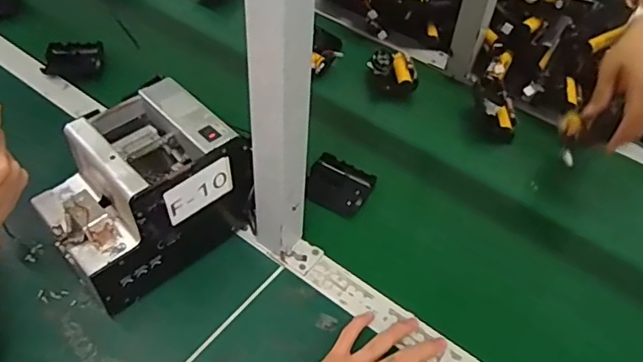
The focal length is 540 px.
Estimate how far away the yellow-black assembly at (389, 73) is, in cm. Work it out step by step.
Endpoints: (370, 79), (418, 79)
Actual span: about 7.5 cm
Apparent span = 418 - 370 = 48 px
Distance = focal length * actual span / apparent span = 540 * 7.5 / 48 = 84.4 cm
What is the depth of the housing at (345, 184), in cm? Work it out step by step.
Endpoints: (309, 171), (367, 199)
Actual span: about 8.1 cm
Apparent span = sqrt((367 - 309)^2 + (199 - 171)^2) = 64 px
Distance = focal length * actual span / apparent span = 540 * 8.1 / 64 = 68.3 cm
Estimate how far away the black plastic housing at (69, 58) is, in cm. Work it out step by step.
Endpoints: (41, 69), (103, 67)
Actual span: about 9.3 cm
Apparent span = sqrt((103 - 41)^2 + (69 - 67)^2) = 62 px
Distance = focal length * actual span / apparent span = 540 * 9.3 / 62 = 81.0 cm
